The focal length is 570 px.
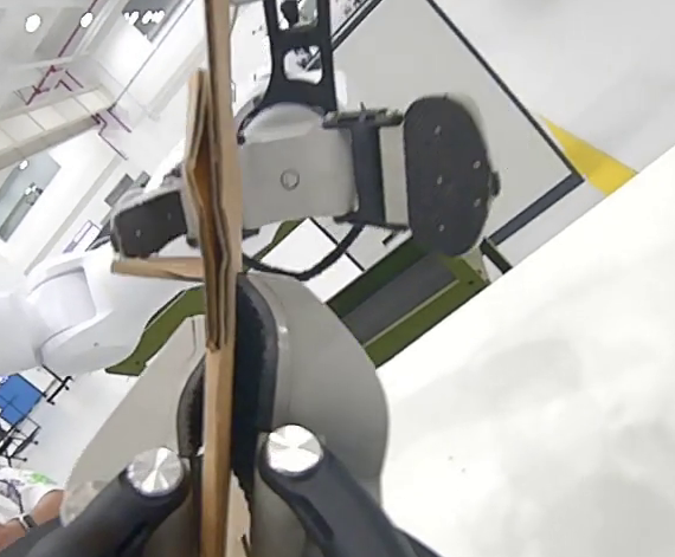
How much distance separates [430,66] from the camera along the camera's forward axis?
4.997 feet

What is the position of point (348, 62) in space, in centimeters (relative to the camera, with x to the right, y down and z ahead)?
(2.5, -60.1, 158.9)

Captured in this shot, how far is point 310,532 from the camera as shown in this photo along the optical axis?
0.251 ft

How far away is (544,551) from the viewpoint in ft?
1.19

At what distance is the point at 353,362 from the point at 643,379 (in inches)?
14.16

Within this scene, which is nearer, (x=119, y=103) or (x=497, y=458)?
(x=497, y=458)

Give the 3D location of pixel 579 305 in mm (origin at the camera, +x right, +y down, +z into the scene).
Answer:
(198, 21, 493)

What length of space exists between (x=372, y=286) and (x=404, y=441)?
0.73 m

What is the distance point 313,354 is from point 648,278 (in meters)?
0.43

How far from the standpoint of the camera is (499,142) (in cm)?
151.2

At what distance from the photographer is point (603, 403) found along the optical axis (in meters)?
0.41

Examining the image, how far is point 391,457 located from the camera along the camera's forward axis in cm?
53.9

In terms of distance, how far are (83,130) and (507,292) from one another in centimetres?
636.6

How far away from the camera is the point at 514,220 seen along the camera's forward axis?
1554 millimetres

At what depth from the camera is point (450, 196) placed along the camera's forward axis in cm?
21.4

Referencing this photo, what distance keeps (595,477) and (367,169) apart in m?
0.27

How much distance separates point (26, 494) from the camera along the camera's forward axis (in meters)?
0.95

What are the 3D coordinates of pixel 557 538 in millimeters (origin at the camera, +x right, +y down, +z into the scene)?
(137, 162, 363)

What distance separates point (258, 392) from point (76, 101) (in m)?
7.21
